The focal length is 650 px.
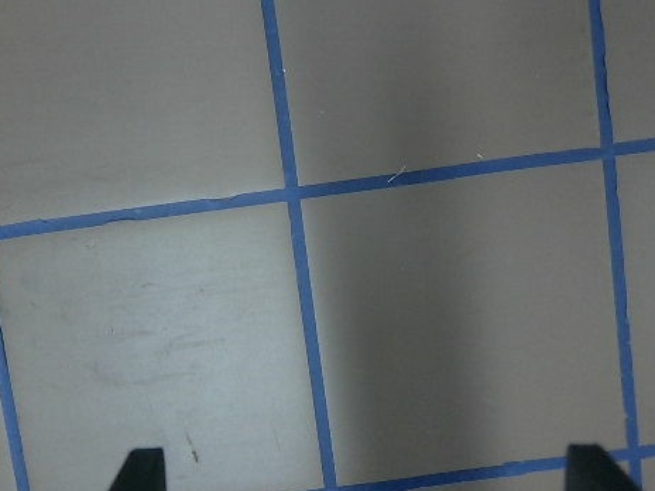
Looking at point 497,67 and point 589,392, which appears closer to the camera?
point 497,67

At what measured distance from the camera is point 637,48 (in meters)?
0.49

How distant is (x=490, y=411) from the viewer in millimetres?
518

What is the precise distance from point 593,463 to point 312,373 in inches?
15.05

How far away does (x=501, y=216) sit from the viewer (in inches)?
19.66

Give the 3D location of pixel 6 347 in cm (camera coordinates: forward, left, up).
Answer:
(50.2, 24.9, -7.9)

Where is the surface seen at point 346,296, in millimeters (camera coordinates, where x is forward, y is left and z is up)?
(504, -15, -40)

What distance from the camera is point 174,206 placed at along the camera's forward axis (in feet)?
1.62

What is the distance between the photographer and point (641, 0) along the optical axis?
482 millimetres

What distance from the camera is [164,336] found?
1.655 ft

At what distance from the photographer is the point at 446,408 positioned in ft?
1.70

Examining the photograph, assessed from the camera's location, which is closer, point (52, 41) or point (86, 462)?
point (52, 41)

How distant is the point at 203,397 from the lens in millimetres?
511

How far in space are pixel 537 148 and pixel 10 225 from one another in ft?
1.32

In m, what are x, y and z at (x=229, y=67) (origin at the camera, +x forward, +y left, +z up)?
(0.481, 0.073, 0.133)

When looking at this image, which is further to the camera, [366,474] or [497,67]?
[366,474]

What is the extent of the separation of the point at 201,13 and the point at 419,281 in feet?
0.85

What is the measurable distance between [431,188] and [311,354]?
6.21 inches

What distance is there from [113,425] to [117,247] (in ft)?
0.46

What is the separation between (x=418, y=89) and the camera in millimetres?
486

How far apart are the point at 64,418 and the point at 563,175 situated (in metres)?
0.43
